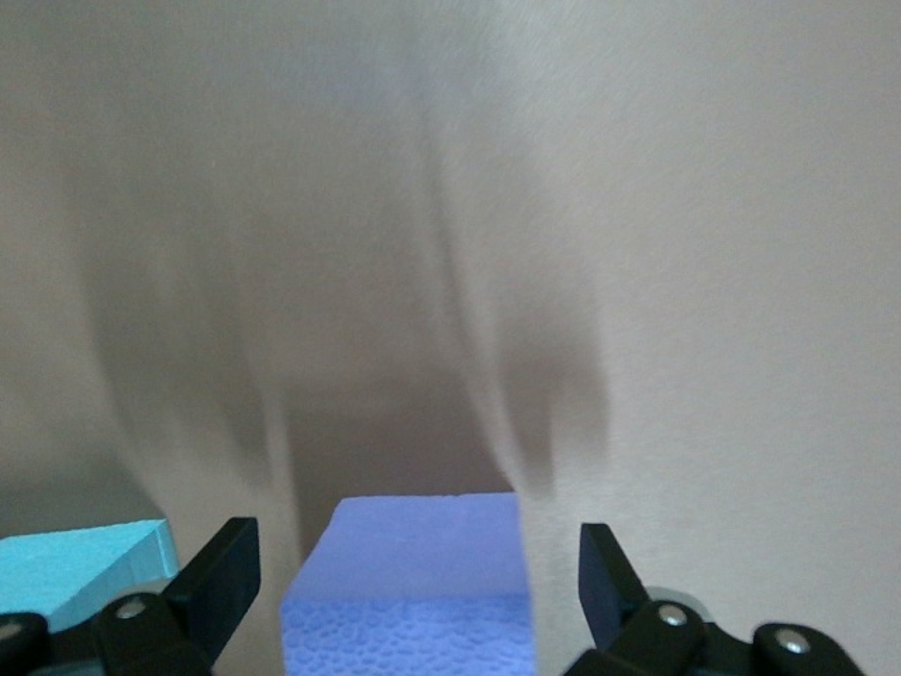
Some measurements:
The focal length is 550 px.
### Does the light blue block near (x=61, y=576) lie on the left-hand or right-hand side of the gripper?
left

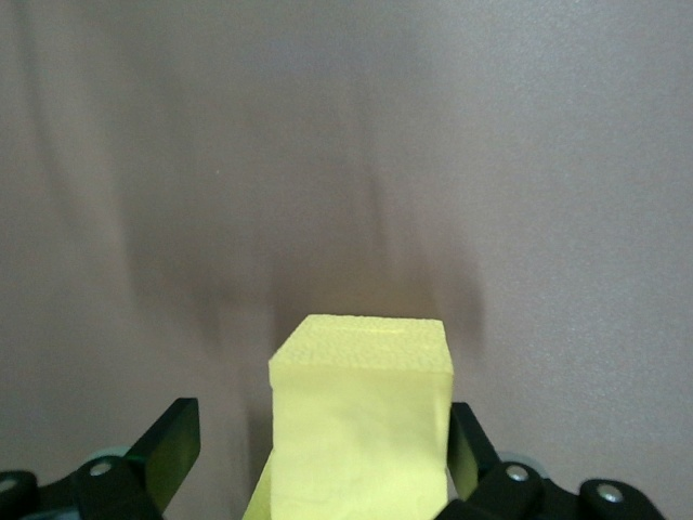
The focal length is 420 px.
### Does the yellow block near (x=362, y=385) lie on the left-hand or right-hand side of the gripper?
right

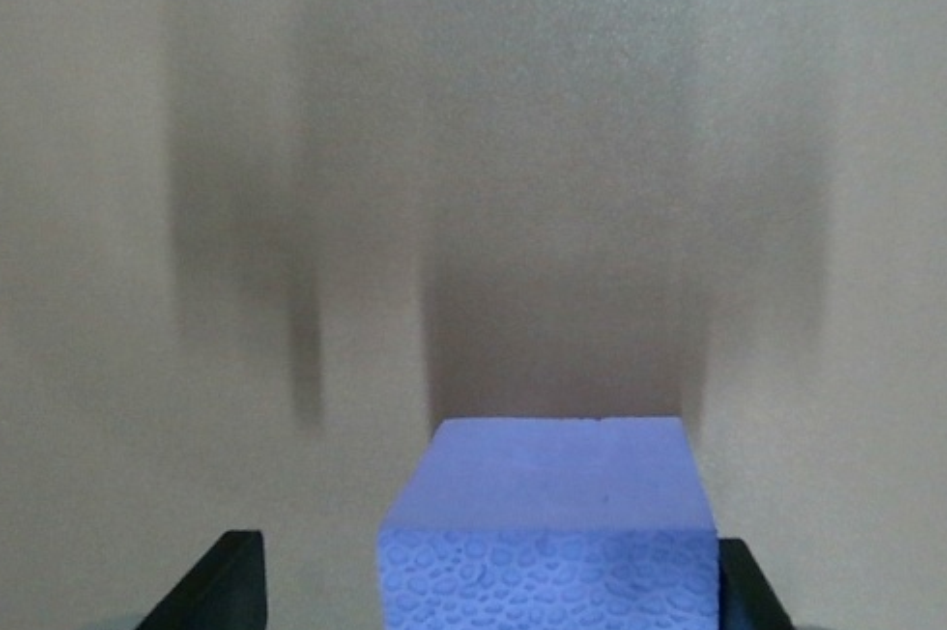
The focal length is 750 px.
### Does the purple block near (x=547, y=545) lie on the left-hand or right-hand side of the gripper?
right

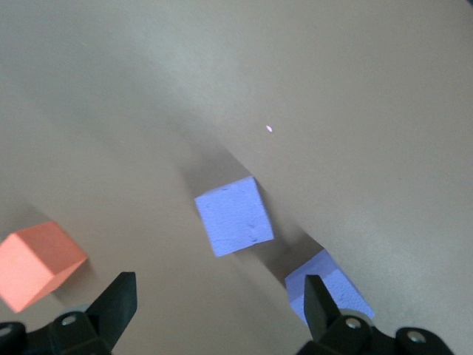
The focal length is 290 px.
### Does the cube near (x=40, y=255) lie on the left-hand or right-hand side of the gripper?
left

